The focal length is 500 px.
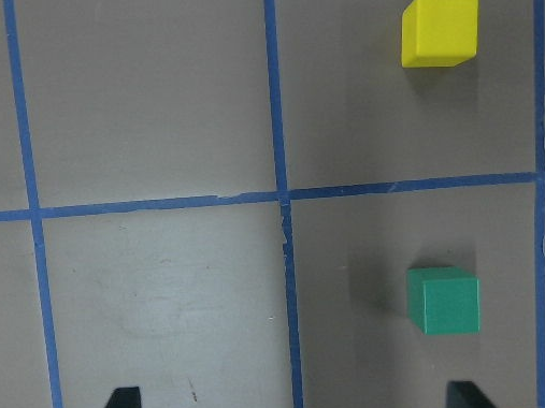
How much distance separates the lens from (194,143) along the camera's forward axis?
0.471 m

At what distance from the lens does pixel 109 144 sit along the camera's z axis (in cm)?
47.0

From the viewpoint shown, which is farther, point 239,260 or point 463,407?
point 239,260

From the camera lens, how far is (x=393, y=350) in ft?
1.617

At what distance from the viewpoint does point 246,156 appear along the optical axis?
473 mm

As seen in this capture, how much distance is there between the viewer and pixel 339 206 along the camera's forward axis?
0.479 metres

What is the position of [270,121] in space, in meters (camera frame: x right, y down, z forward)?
(-0.002, -0.078, 0.471)

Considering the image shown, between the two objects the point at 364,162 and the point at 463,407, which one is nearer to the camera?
the point at 463,407

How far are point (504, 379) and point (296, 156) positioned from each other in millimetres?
303

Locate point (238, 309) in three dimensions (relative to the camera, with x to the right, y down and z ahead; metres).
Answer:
(-0.034, 0.104, 0.487)

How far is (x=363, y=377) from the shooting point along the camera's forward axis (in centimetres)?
49.5

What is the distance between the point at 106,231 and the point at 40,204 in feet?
0.227

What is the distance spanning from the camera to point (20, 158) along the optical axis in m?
0.469

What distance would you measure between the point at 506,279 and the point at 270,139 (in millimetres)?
266

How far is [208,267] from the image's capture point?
0.483 meters

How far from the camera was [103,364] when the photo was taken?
0.489m

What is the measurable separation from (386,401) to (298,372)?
9.3 cm

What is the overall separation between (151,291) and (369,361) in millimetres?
226

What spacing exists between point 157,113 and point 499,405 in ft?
1.450

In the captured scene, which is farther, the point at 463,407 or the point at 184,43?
the point at 184,43

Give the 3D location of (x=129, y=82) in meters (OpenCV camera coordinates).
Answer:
(-0.134, -0.115, 0.465)
